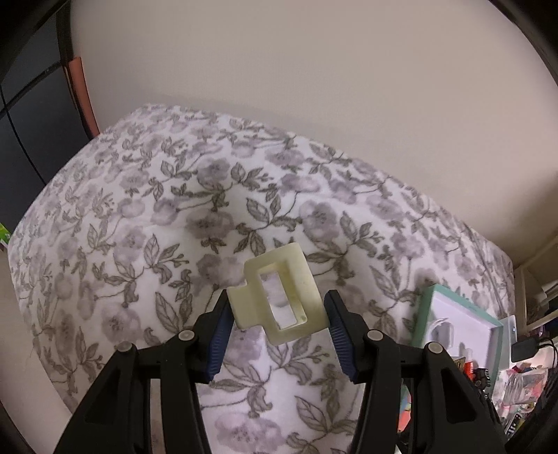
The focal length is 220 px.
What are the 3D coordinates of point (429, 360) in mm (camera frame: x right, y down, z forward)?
(54, 43, 53)

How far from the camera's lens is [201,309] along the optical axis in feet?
0.773

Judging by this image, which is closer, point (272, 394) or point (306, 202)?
point (272, 394)

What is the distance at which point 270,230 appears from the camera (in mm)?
299

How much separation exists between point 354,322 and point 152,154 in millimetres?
477

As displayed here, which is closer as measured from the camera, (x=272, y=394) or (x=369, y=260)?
(x=272, y=394)

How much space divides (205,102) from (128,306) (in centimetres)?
53.1

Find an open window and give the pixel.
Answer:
[279, 297]

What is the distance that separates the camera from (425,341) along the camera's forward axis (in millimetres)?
223

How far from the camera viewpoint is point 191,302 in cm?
23.9

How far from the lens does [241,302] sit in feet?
0.342

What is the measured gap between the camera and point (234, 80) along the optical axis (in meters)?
0.401

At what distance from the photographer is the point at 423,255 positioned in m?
0.298

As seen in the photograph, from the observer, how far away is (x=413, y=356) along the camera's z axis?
62mm

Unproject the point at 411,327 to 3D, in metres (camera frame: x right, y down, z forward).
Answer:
(0.184, 0.120, 0.238)

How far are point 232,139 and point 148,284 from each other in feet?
1.069

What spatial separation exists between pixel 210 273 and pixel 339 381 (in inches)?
8.14
